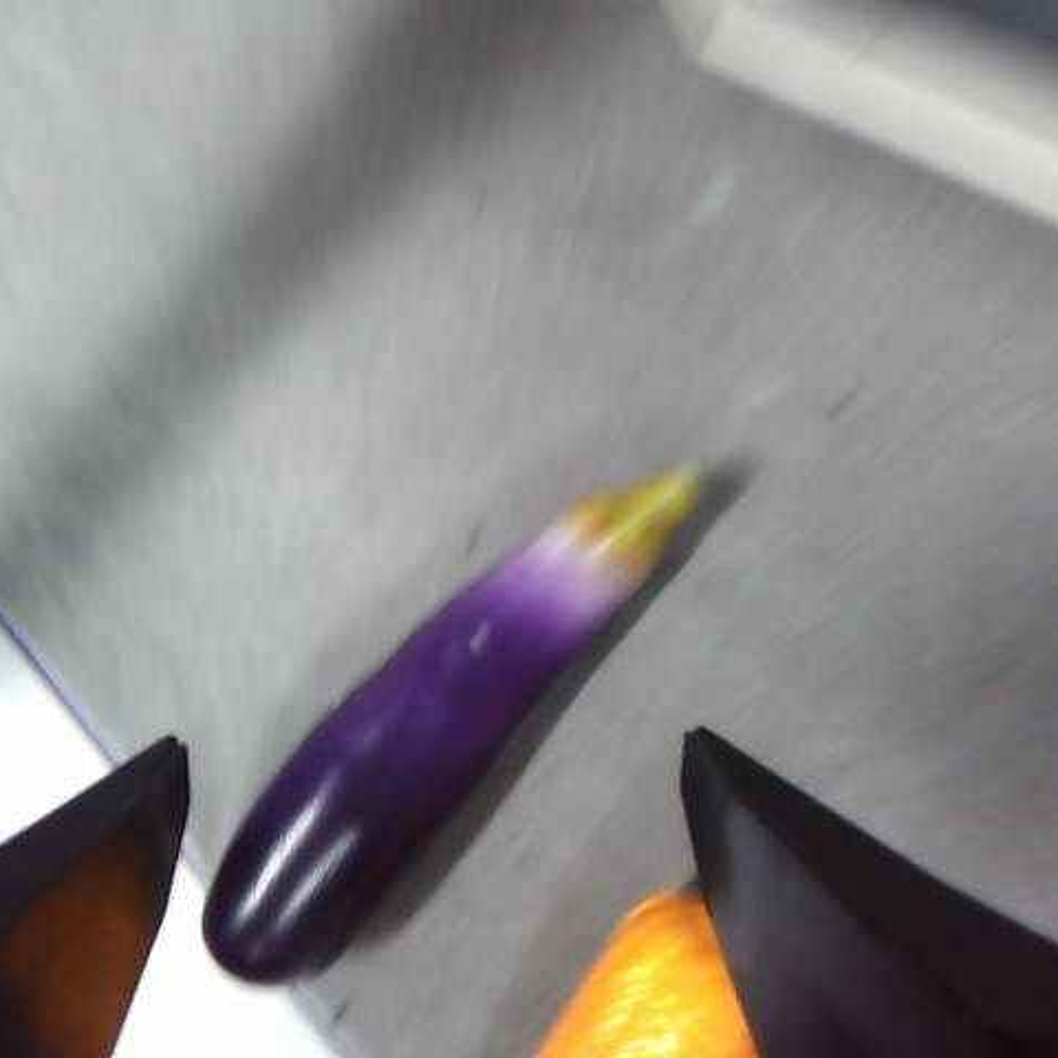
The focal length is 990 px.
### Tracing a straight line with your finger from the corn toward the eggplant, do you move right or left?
left

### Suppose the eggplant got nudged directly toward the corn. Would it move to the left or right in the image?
right

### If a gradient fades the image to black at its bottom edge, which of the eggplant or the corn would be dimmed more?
the corn

